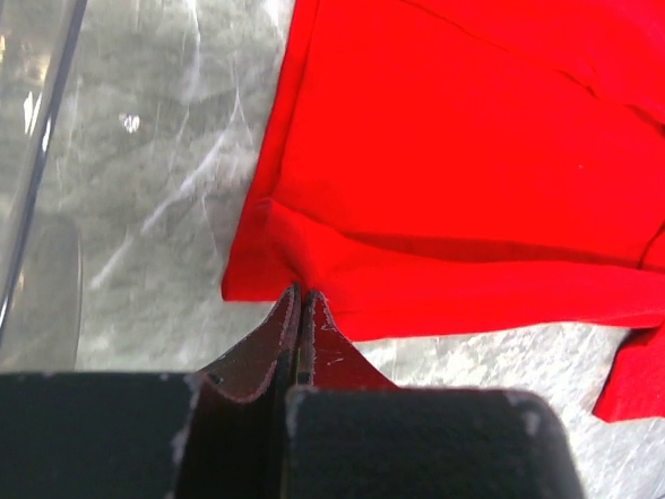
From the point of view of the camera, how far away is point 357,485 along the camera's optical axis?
2.9 centimetres

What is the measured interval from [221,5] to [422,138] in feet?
0.36

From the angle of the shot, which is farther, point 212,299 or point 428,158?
point 428,158

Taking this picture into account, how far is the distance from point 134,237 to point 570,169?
0.26 m

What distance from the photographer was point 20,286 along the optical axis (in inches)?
6.40

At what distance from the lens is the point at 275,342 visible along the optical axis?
97mm

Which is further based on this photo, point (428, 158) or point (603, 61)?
point (603, 61)

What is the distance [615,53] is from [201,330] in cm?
27.9

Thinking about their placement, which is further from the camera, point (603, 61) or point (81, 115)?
point (603, 61)

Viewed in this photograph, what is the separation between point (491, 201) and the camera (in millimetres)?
258

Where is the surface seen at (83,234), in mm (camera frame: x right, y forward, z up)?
(-96, 167, 6)

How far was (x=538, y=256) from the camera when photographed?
29.3cm

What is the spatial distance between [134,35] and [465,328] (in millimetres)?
242

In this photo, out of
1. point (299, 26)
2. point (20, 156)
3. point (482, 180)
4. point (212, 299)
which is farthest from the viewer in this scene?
point (482, 180)

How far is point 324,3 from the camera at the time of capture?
0.591ft

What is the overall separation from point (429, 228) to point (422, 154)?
0.04m

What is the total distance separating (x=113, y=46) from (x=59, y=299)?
3.83 inches

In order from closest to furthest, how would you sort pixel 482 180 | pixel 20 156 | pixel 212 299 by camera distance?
pixel 20 156 < pixel 212 299 < pixel 482 180

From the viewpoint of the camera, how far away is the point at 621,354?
1.333 feet

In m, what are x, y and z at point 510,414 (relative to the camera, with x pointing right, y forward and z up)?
(0.013, 0.032, -0.012)

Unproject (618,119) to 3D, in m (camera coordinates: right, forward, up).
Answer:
(0.188, 0.291, 0.086)

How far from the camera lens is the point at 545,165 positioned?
27.2 centimetres

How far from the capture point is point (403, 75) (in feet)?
0.68
